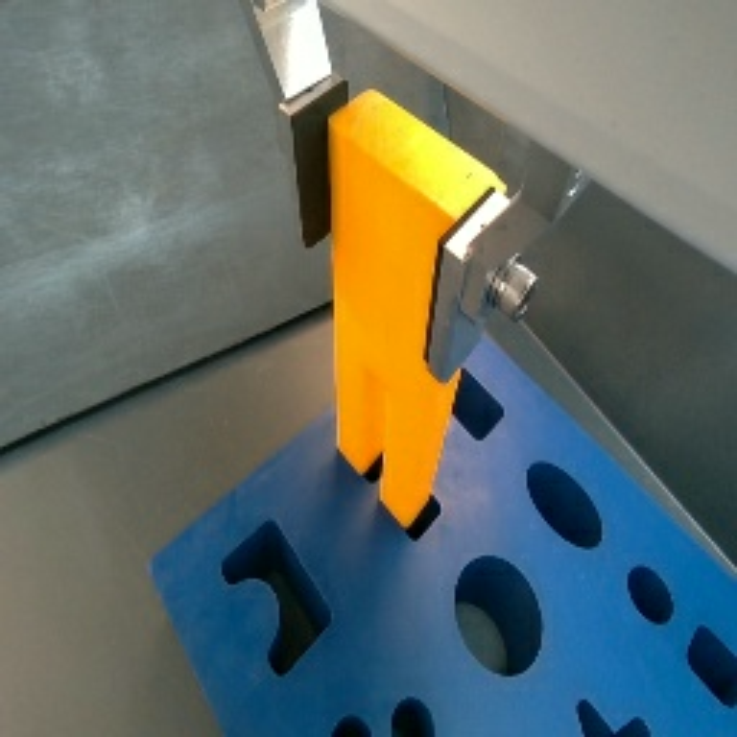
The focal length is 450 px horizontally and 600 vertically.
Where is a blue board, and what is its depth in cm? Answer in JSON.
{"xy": [608, 617], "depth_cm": 21.9}
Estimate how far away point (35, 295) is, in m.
0.289
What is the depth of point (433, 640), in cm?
20.7
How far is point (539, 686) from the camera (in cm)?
20.1
